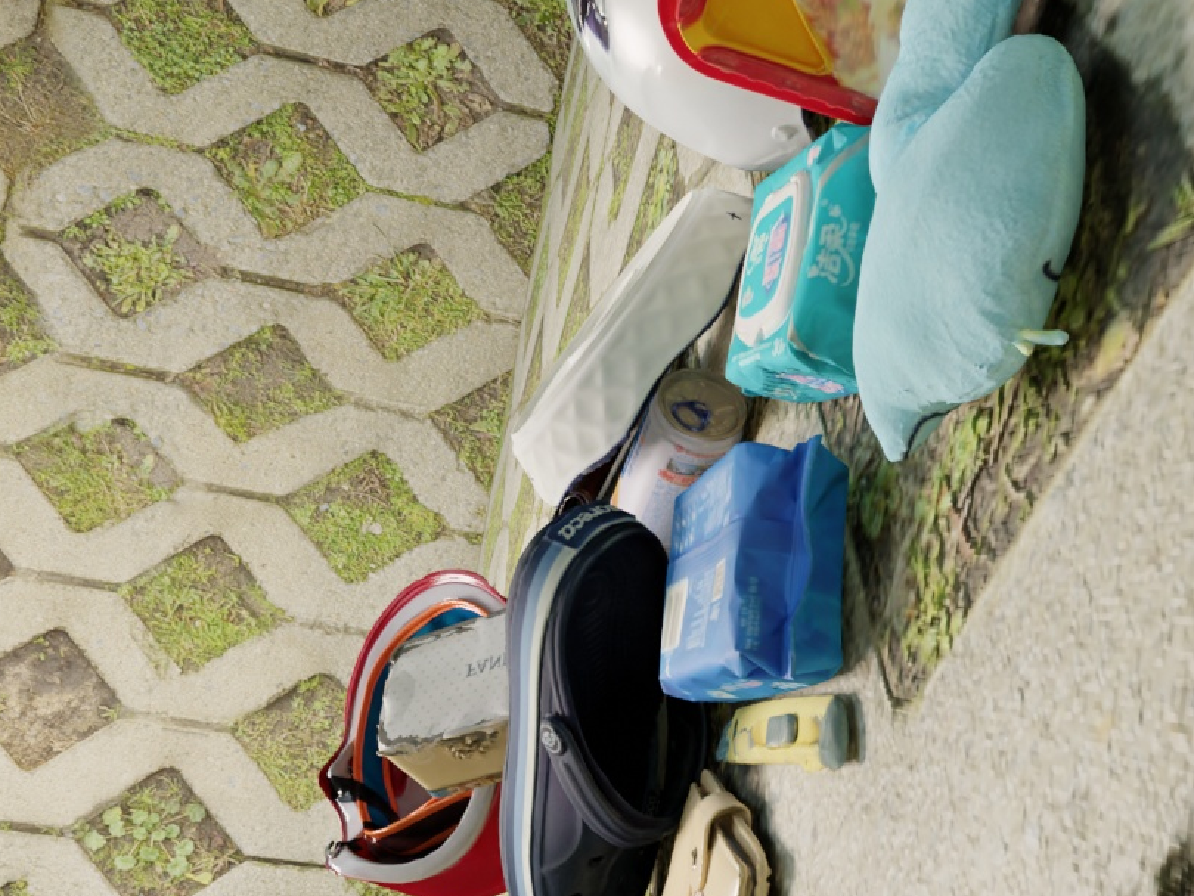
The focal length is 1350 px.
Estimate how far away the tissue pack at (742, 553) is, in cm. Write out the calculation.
Edges: (753, 441), (753, 700)
Real span across the view ≈ 10.5 cm
Span in pixels = 700 - 441 = 259 px
Depth = focal length · real span / span in pixels = 1350 · 10.5 / 259 = 54.7 cm
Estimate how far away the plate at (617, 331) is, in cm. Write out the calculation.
Edges: (747, 195), (528, 475)
Real span across the view ≈ 19.7 cm
Span in pixels = √((747 - 528)² + (475 - 195)²) = 355 px
Depth = focal length · real span / span in pixels = 1350 · 19.7 / 355 = 74.9 cm
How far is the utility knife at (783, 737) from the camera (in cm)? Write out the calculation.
Edges: (722, 733), (852, 733)
Real span across the view ≈ 5.3 cm
Span in pixels = 852 - 722 = 130 px
Depth = focal length · real span / span in pixels = 1350 · 5.3 / 130 = 55.0 cm
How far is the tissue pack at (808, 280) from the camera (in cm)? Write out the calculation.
Edges: (839, 122), (814, 402)
Real span across the view ≈ 11.3 cm
Span in pixels = √((839 - 814)² + (402 - 122)²) = 281 px
Depth = focal length · real span / span in pixels = 1350 · 11.3 / 281 = 54.3 cm
